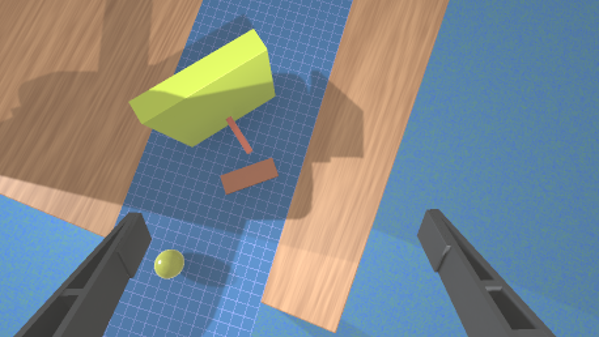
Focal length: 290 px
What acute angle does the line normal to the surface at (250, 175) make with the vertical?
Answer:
~1°
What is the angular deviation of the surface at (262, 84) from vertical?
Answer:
~0°
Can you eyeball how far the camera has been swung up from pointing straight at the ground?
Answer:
~5°
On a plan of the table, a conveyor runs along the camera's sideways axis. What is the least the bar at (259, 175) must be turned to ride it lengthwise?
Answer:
~20°
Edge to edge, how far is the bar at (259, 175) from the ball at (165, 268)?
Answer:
~9 centimeters
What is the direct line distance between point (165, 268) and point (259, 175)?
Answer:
~16 centimeters
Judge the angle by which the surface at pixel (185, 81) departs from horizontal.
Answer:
~0°
